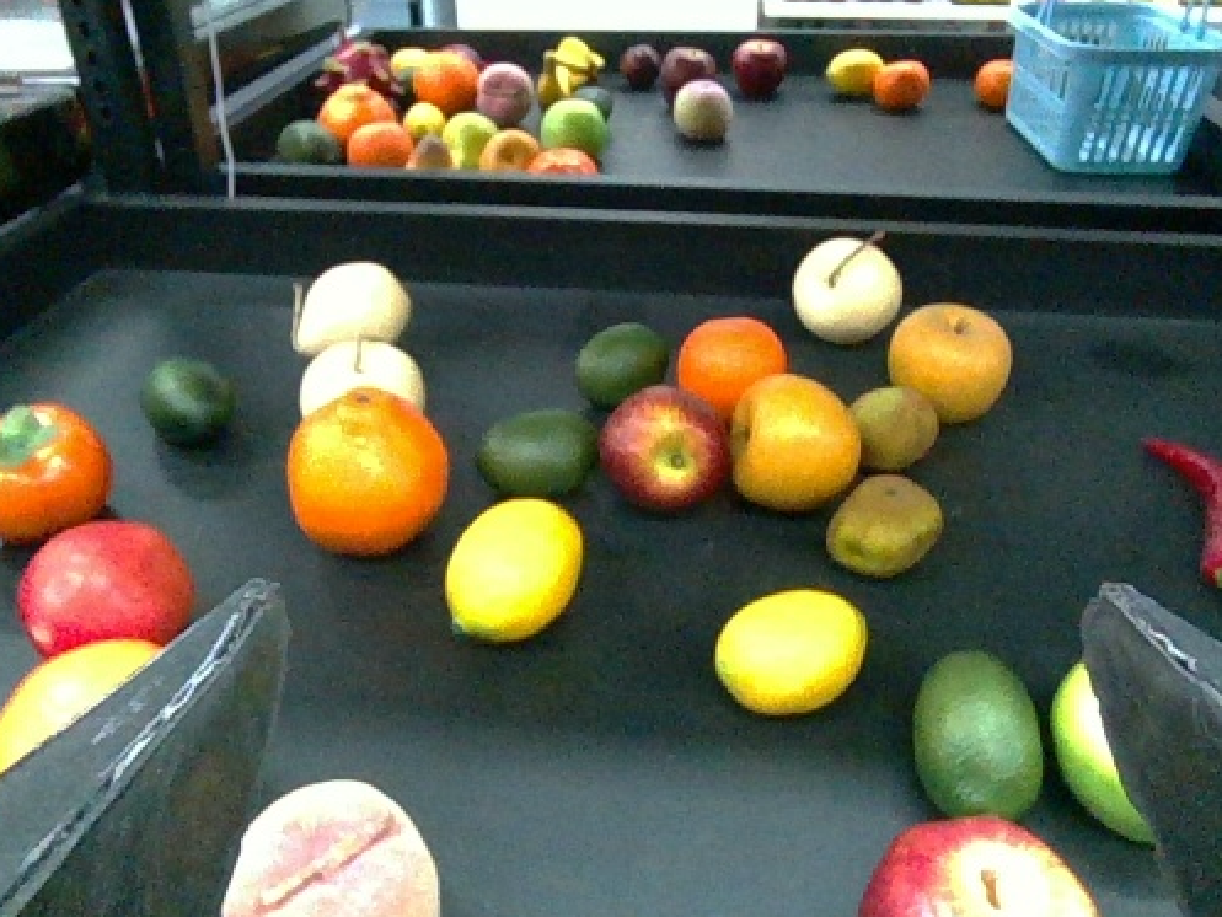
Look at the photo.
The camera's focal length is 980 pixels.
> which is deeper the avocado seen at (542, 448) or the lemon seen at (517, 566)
The avocado is further.
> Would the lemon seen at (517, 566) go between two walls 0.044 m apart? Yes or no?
no
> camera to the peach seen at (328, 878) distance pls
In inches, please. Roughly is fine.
Approximately 14 in.
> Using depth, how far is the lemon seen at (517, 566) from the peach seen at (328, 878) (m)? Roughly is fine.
Straight line: 0.23 m.
